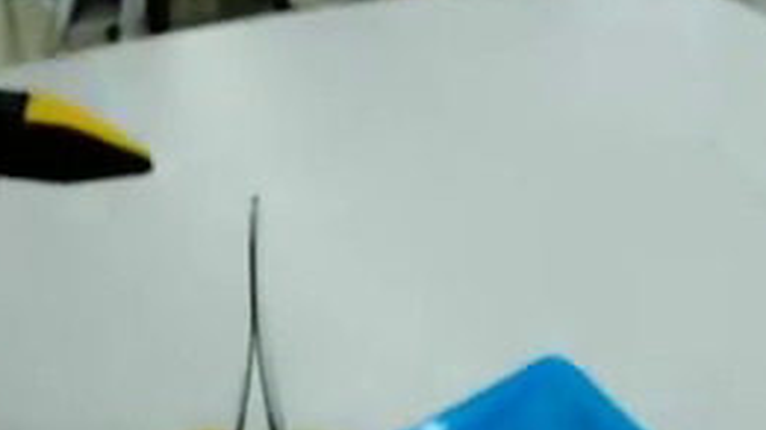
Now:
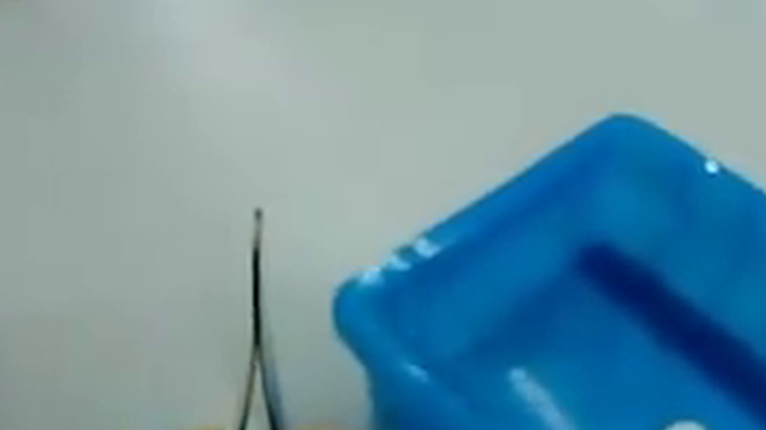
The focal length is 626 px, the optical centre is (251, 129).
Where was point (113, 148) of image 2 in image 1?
[122, 279]
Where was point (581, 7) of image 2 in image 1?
[562, 197]
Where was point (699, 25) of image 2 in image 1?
[668, 227]
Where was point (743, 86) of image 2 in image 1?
[691, 299]
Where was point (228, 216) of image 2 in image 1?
[216, 369]
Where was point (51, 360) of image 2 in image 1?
out of view
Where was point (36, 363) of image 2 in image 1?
out of view
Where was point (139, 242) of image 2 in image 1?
[138, 379]
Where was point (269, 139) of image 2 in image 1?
[261, 299]
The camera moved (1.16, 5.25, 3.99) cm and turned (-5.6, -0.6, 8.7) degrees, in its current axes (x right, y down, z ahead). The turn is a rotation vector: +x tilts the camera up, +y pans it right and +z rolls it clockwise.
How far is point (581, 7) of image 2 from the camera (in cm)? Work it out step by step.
Same point in image 1: (562, 197)
Lens distortion: too large to triangulate
Depth by eye ≈ 35.2 cm
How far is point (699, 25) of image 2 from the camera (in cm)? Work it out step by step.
Same point in image 1: (668, 227)
Lens distortion: too large to triangulate
Depth by eye ≈ 31.1 cm
